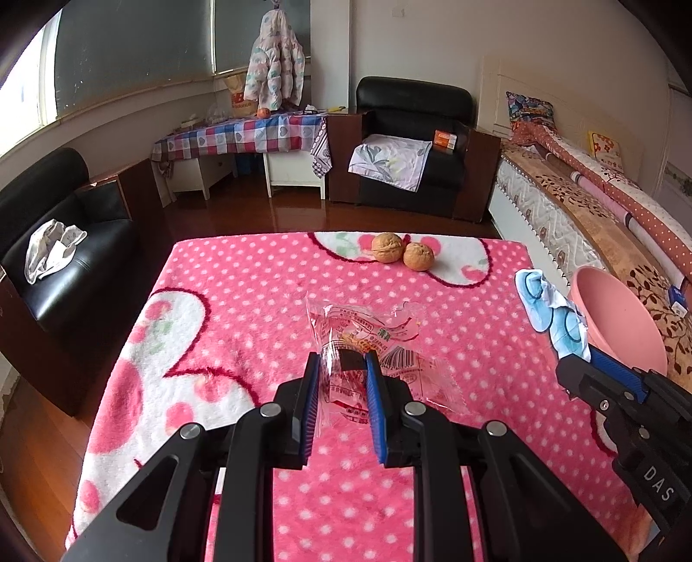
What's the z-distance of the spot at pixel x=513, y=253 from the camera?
33.2 centimetres
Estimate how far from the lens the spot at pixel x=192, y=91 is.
142.4 centimetres
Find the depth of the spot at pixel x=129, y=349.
20.5 centimetres
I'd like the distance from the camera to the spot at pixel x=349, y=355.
11.2 centimetres
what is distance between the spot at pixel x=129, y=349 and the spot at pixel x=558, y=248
105.2 centimetres
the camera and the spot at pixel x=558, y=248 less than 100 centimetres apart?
Yes
